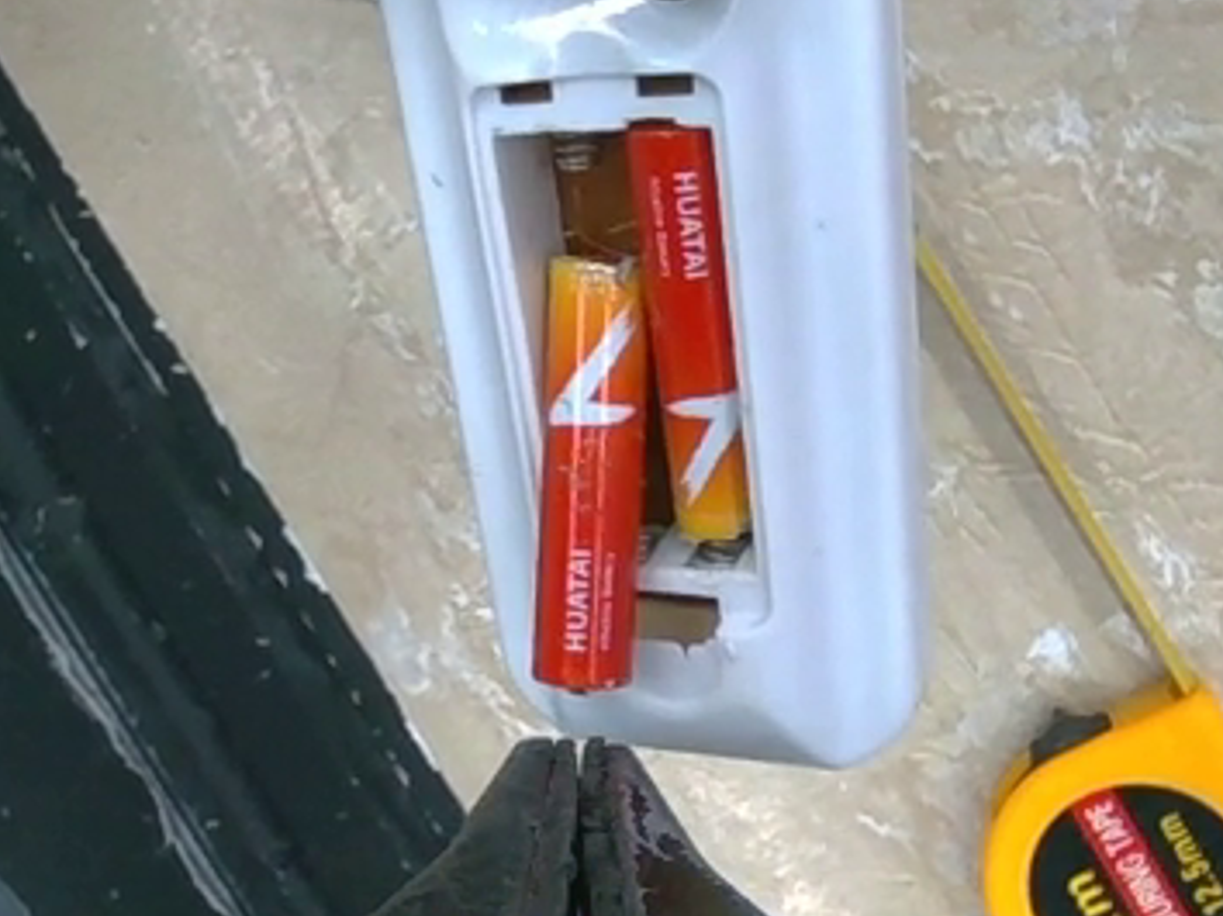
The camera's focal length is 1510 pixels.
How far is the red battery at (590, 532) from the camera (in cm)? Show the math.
True size ≈ 4.2 cm
Edge pixels: (584, 690), (601, 265)
Size in the image = √((601 − 584)² + (690 − 265)²) = 425 px
Distance from the camera = focal length × true size ÷ size in the image = 1510 × 4.2 ÷ 425 = 14.9 cm
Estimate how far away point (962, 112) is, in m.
0.277
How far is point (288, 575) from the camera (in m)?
0.325
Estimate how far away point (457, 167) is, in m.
0.146
